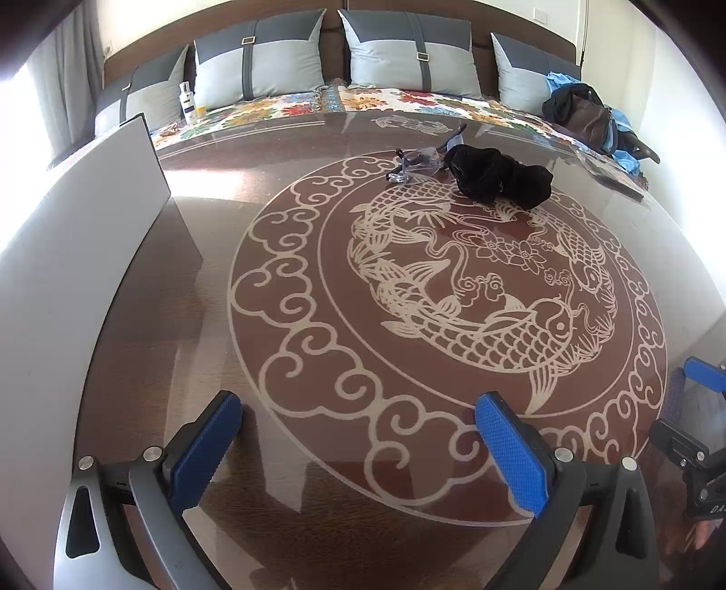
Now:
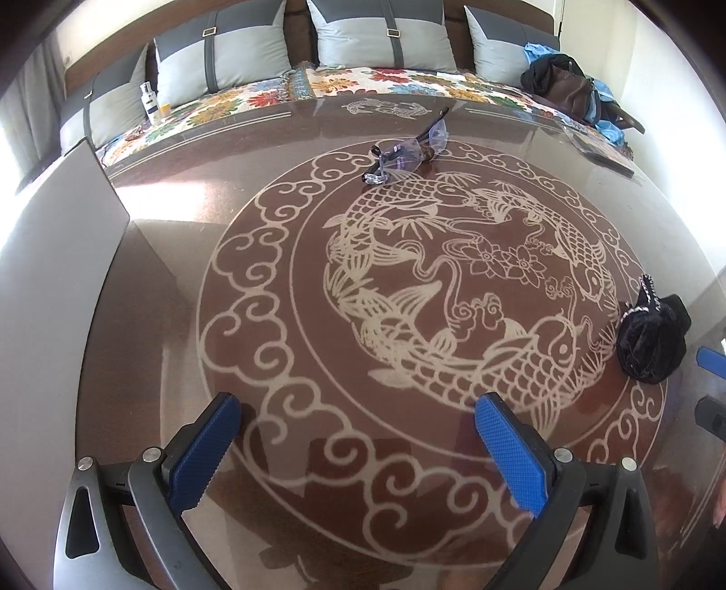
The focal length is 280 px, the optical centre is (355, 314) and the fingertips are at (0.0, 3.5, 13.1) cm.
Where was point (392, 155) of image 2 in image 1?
[414, 161]
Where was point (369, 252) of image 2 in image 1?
[388, 232]
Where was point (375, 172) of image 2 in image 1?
[397, 173]
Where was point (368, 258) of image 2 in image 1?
[387, 237]
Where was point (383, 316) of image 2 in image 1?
[397, 280]
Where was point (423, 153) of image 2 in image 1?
[441, 162]
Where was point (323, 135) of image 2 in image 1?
[353, 142]
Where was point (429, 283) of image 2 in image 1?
[439, 260]
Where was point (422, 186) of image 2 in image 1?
[438, 188]
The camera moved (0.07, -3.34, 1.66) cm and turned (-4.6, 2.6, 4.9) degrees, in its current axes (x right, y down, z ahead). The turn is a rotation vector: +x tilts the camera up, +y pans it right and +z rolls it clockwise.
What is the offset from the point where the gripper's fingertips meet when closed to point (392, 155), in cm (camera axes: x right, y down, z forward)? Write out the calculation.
Same point in image 1: (414, 161)
Lens distortion: too large to triangulate
Depth by eye: about 20.5 cm
Right of the camera: about 3.1 cm
Down from the camera: about -13.3 cm
From the fingertips = (right, down, depth) - fingertips = (3.1, -13.3, 20.5) - (0.0, 3.5, 13.1) = (3.1, -16.8, 7.4) cm
Between the fingers? no
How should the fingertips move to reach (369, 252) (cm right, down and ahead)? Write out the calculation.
Same point in image 1: (388, 232)
Lens distortion: small
Without the rotation = (388, 232) rotated by (4.6, -2.6, -4.9) degrees = (368, 205)
Disparity in y = 205 - 252 = -47 px
Pixels from centre = 205 - 314 = -109 px
Depth = (focal length * move down - pixels from centre * move ahead) / disparity = (280 * (-3.34) - (-109) * 1.66) / (-47) = (-935.2 - (-180.94)) / (-47) = -754.26 / (-47) = 16.0 cm
Right of the camera = (x - centre x) * depth / focal length = (369 - 355) * 16.0 / 280 = 0.8 cm
Down from the camera = (y - centre y) * depth / focal length = (252 - 314) * 16.0 / 280 = -3.5 cm
From the fingertips = (right, down, depth) - fingertips = (0.8, -3.5, 16.0) - (0.0, 3.5, 13.1) = (0.8, -7.0, 2.9) cm
Between the fingers? no
